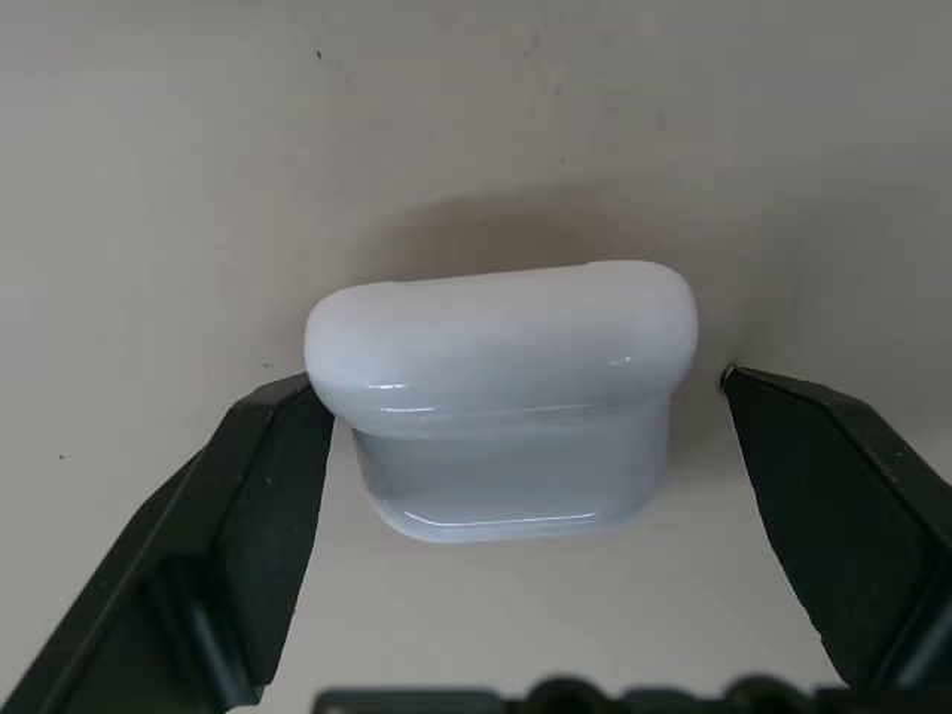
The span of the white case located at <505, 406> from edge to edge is 45 millimetres.
